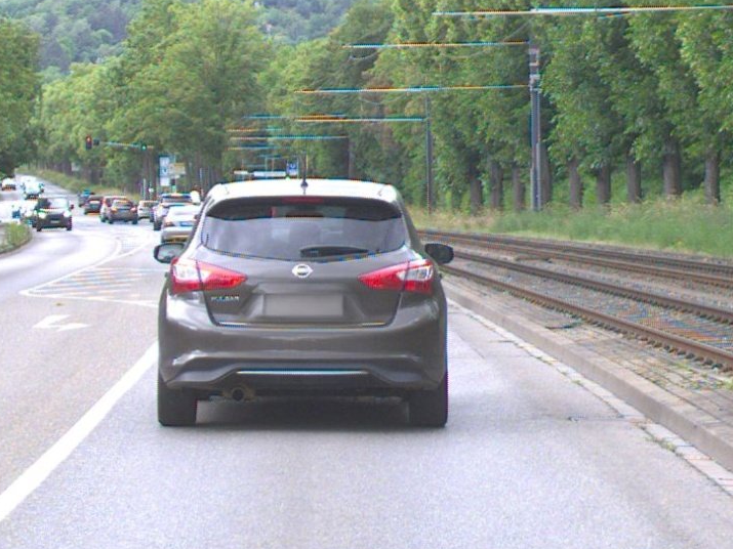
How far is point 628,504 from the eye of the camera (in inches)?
644

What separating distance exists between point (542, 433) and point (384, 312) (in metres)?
1.37

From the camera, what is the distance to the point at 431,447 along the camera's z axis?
65.7 feet

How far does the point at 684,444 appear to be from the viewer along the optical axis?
2021 centimetres

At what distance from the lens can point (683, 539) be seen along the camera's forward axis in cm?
1471

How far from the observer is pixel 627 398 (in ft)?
80.6

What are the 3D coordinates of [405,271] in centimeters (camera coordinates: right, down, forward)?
(23, -1, 2039)

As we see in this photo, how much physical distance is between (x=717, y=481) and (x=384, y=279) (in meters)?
3.35

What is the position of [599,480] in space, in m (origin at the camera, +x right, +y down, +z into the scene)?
(1.17, 1.04, 17.70)

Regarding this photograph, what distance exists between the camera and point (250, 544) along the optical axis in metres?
14.5

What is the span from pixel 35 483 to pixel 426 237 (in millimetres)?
4006

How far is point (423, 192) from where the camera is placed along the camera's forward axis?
21.6 metres

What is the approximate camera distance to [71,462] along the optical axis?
1873cm

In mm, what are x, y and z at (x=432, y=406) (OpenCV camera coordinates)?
(394, 783, 20966)

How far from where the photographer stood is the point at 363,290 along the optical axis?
2037 centimetres
